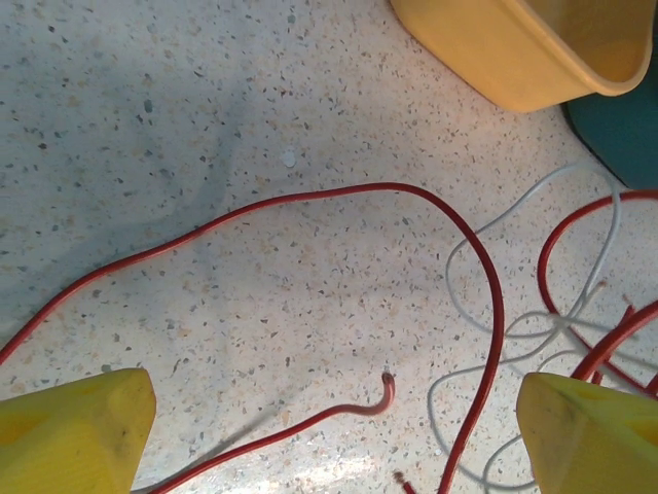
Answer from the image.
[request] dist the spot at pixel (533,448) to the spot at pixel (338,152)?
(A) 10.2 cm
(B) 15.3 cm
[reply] B
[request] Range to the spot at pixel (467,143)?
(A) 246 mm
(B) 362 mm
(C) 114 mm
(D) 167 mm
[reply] A
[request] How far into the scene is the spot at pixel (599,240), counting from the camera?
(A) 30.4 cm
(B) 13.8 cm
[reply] A
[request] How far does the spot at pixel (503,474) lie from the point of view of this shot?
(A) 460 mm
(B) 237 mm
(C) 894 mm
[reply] B
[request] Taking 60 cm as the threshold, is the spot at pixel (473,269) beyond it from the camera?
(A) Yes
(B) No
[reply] B
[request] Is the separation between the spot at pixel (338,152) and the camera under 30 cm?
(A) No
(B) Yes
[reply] B
